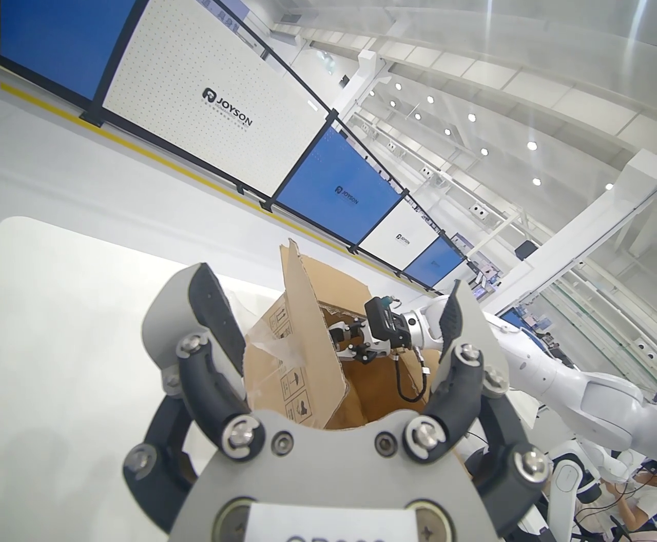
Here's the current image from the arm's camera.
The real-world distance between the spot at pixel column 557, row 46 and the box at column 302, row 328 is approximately 649 cm.
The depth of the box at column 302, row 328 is 34 cm.
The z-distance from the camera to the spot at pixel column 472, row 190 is 655 cm.
